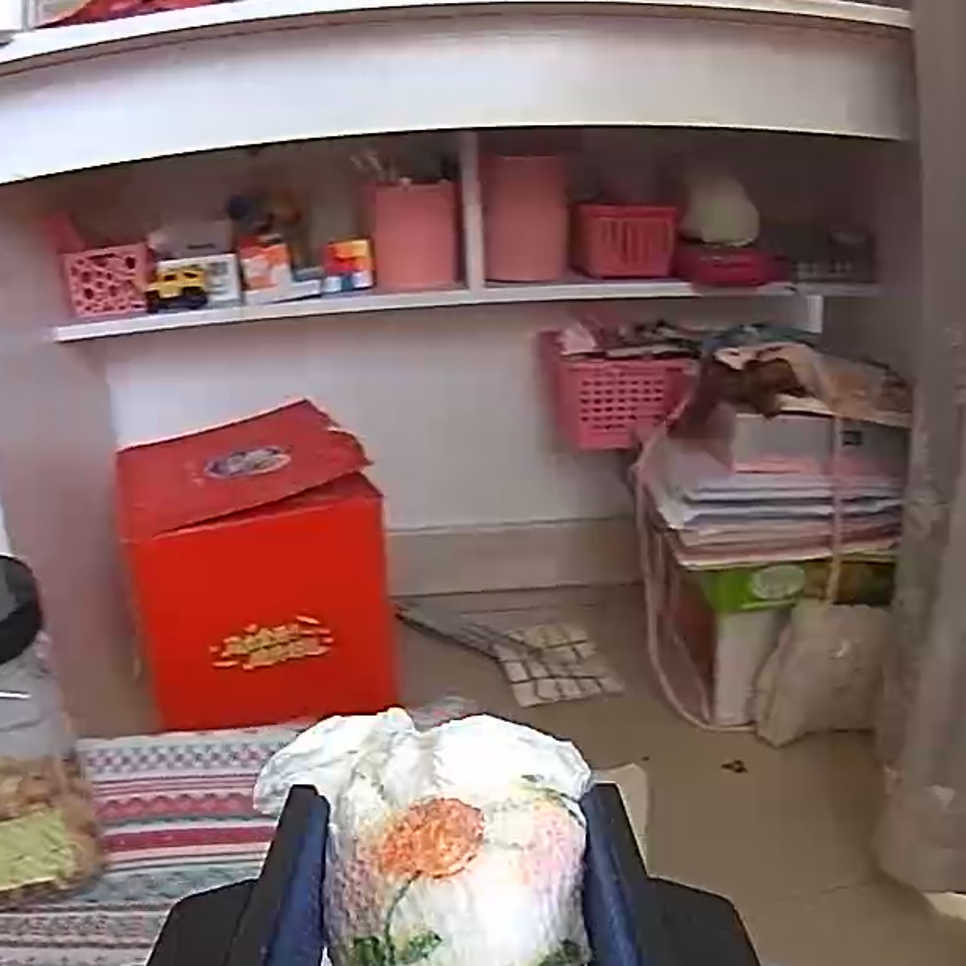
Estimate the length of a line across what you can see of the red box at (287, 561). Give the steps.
Actual span ≈ 25.1 cm
Endpoints: (130, 577), (384, 552)
Span in pixels = √((384 − 130)² + (577 − 552)²) = 255 px
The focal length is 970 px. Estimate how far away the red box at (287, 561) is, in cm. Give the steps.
Distance from the camera = focal length × actual span / span in pixels = 970 × 25.1 / 255 = 95.5 cm
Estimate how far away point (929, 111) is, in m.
0.656
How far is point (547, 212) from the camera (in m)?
1.036
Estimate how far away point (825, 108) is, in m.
0.744
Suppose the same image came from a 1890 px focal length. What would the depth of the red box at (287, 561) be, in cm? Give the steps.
Distance from the camera = focal length × actual span / span in pixels = 1890 × 25.1 / 255 = 186.0 cm
